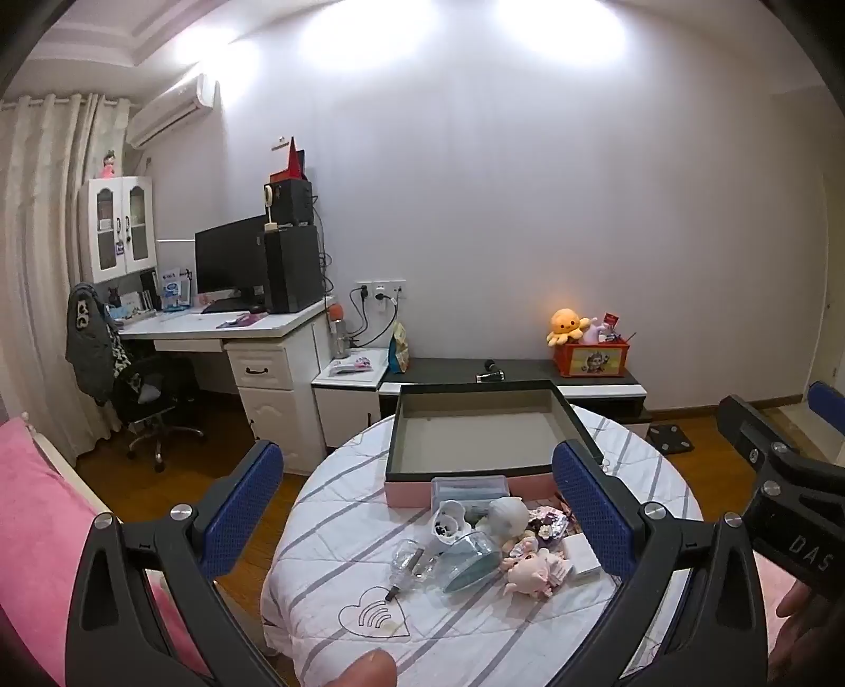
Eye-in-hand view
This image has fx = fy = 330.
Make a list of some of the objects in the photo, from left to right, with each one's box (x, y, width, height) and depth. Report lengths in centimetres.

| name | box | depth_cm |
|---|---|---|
| black office chair | [110, 356, 95, 116] | 130.6 |
| black computer monitor | [195, 215, 71, 98] | 146.4 |
| open cardboard box | [385, 380, 217, 128] | 51.9 |
| clear plastic bottle | [386, 540, 39, 62] | 30.4 |
| clear plastic container | [431, 475, 79, 49] | 33.1 |
| clear plastic container | [434, 531, 68, 62] | 25.8 |
| pink plush toy | [503, 548, 69, 51] | 22.2 |
| orange octopus plush | [547, 309, 44, 38] | 131.5 |
| red storage box | [553, 341, 76, 36] | 131.7 |
| white box | [562, 533, 38, 44] | 26.8 |
| pink plush toy | [580, 318, 30, 27] | 129.5 |

